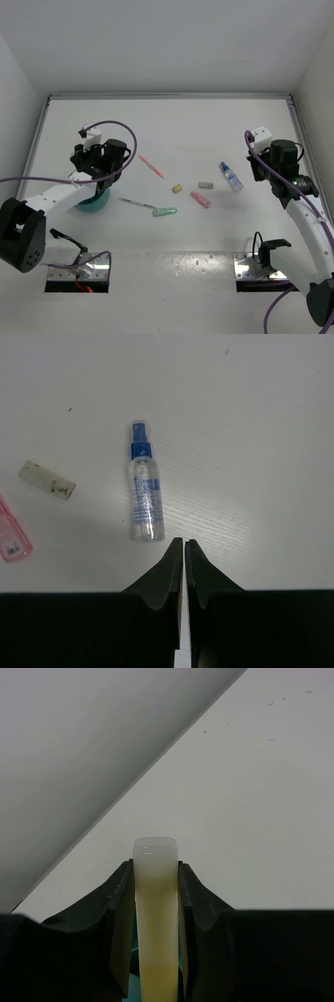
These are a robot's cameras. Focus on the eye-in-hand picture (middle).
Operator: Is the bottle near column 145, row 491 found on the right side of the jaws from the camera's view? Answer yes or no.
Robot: No.
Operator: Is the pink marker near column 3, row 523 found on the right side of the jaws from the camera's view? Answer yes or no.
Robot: No.
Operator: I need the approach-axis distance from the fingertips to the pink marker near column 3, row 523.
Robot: 3.4 inches.
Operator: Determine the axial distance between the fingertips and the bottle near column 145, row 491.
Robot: 4.6 inches.
